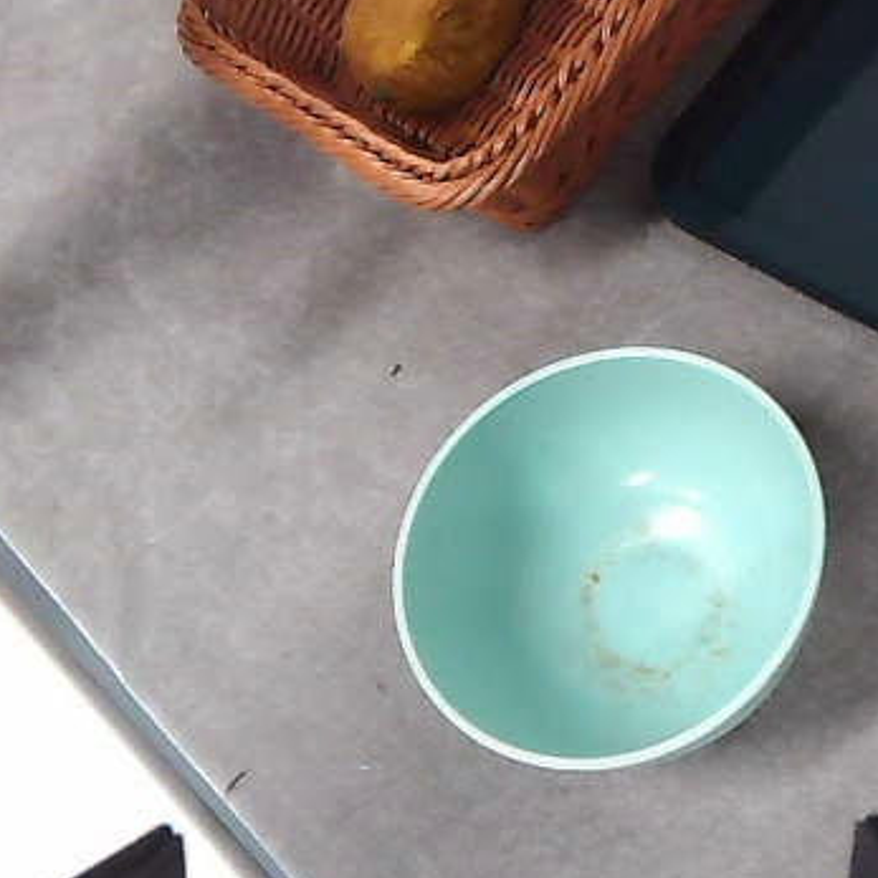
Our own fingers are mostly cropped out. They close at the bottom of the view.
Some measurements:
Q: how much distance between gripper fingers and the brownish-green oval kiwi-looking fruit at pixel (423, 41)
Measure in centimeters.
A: 36.9cm
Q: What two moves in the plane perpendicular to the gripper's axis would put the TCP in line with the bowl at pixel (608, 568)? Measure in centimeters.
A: 2.8cm right, 5.3cm down
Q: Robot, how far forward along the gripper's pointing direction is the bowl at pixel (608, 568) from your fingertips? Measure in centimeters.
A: 23.2cm
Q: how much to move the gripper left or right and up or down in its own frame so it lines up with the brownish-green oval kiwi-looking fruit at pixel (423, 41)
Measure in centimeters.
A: 3.4cm left, 10.5cm up
